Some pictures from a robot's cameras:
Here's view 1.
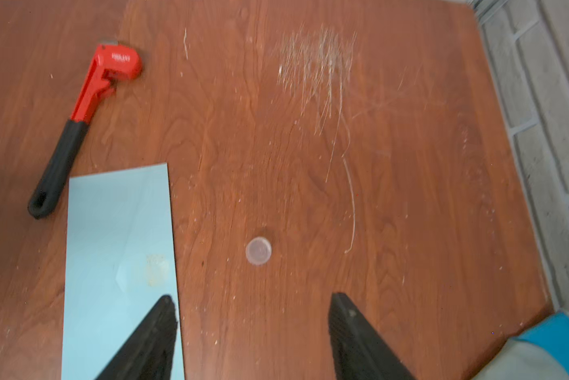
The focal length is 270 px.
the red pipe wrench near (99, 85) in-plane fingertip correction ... left: 19cm and up: 0cm
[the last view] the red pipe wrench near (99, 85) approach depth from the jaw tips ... 28cm
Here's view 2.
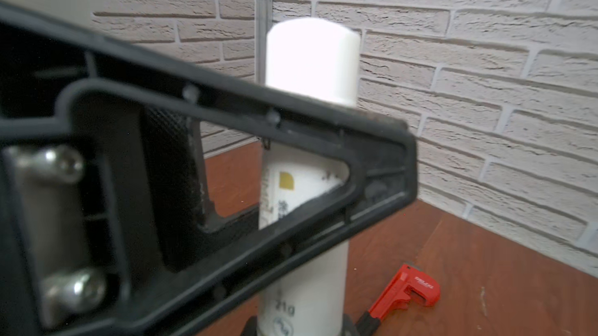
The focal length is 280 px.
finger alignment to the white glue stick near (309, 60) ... right: 0cm and up: 8cm
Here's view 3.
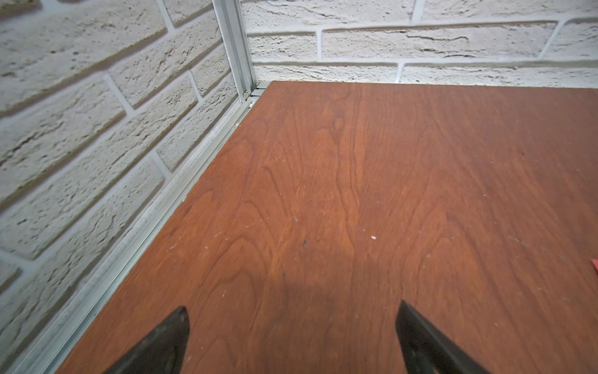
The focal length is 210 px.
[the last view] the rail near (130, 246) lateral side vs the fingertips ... left
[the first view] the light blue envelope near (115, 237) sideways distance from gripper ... left: 15cm
